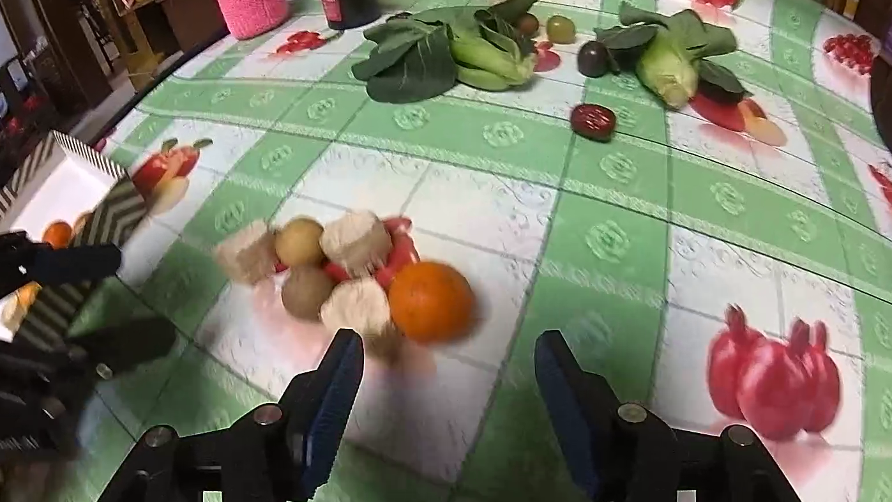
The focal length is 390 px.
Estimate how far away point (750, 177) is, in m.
0.187
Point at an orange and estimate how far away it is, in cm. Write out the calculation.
Pixel: (431, 297)
Edges: (389, 303), (474, 298)
Size in pixels = sqrt((474 - 389)^2 + (303 - 298)^2) = 85 px
Physical size ≈ 2.9 cm
Distance = focal length * physical size / size in pixels = 390 * 2.9 / 85 = 13.3 cm
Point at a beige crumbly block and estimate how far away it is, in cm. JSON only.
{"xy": [246, 256], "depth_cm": 16.0}
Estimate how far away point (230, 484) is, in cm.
5.2
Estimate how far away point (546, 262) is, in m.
0.164
